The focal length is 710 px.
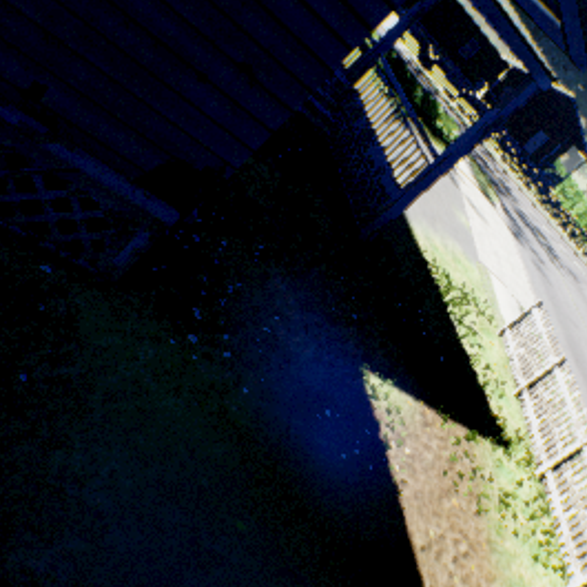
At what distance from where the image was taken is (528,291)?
22.5m

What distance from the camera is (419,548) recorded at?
24.7ft

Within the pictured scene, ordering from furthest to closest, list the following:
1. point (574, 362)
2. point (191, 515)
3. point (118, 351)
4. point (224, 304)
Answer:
point (574, 362)
point (224, 304)
point (118, 351)
point (191, 515)

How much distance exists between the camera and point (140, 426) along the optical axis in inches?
234

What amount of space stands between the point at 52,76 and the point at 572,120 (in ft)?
186

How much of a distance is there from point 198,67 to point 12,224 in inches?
83.3

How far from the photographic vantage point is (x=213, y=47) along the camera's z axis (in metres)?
5.61

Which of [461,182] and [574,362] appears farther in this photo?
[461,182]

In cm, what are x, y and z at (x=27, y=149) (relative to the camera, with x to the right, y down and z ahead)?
(-195, -108, 609)

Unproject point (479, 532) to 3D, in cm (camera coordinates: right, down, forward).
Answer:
(242, 312, 876)

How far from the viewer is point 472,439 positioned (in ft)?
35.0

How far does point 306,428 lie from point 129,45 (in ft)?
13.2

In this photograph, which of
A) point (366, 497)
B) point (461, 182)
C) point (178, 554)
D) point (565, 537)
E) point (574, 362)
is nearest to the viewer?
point (178, 554)

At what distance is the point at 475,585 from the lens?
7.80m

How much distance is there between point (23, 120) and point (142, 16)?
3.82ft

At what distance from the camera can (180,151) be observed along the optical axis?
20.1 ft

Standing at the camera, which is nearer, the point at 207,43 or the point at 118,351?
the point at 207,43

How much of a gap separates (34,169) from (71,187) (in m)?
0.29

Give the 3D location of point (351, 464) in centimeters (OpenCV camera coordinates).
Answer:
(66, 188, 769)

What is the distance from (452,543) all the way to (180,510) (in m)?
3.91

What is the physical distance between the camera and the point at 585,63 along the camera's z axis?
5392 mm

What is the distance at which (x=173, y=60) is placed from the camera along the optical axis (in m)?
5.65

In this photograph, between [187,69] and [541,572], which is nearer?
[187,69]
